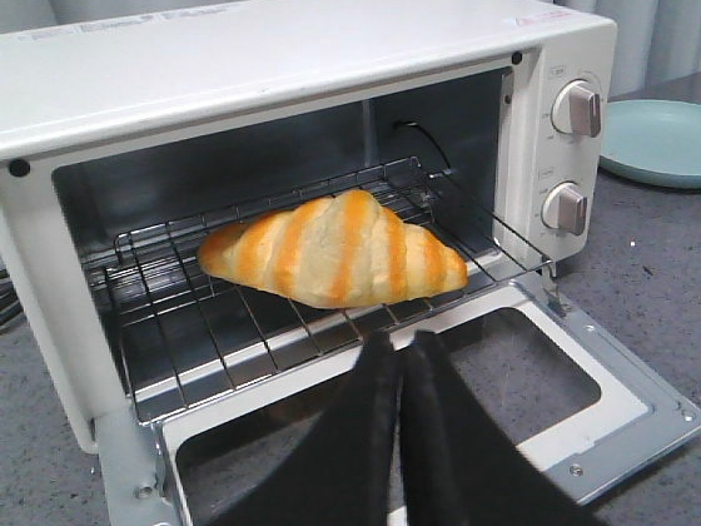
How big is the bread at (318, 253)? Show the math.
Physical span ≈ 13.9 cm
Edge pixels: (202, 268), (436, 238)
Apparent span = √((436 − 202)² + (268 − 238)²) = 236 px
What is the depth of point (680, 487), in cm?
32.7
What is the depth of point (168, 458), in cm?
31.0
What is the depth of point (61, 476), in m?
0.352
